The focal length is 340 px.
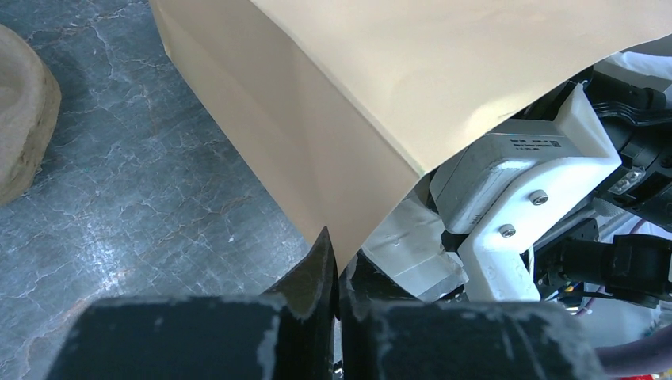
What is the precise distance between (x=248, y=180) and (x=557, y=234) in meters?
0.35

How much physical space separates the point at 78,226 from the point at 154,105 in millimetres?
108

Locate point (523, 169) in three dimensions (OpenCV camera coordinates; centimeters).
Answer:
(5.8, -0.7, 10.8)

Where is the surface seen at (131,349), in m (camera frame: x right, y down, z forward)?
(-0.019, 0.014, 0.030)

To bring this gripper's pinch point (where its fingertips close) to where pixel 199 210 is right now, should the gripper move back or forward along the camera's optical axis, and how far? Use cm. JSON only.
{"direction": "forward", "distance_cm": 14.1}

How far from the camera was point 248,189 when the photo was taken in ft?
1.02

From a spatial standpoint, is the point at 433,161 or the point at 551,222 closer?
the point at 433,161

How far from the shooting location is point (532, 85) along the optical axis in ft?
0.29

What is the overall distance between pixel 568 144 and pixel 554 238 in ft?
1.09

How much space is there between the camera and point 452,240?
134 millimetres

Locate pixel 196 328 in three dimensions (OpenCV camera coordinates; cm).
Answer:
(-1.3, 1.3, 3.1)

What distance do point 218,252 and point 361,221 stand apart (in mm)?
234

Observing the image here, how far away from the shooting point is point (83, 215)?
253mm

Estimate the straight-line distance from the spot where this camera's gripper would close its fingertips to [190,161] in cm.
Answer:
19.2

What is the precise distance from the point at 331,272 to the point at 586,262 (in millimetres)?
381

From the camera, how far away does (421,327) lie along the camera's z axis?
0.102ft

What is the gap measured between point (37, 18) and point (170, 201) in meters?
0.16

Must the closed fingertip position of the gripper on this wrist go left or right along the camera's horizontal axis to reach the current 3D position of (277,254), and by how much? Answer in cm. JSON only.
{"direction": "left", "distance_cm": 5.8}

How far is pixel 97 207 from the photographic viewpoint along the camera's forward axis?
0.26 meters

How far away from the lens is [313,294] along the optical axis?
7.8 cm

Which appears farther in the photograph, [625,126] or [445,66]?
[625,126]

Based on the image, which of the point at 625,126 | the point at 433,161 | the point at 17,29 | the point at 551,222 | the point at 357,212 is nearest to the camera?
the point at 433,161

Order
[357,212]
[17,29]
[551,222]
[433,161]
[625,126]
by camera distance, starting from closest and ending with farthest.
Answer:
[433,161], [357,212], [551,222], [625,126], [17,29]

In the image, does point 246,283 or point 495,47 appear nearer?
point 495,47

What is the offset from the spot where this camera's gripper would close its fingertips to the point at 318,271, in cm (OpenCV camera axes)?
(-0.4, 0.3, -5.7)

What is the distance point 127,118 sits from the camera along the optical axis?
266mm

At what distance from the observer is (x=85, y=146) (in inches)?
9.97
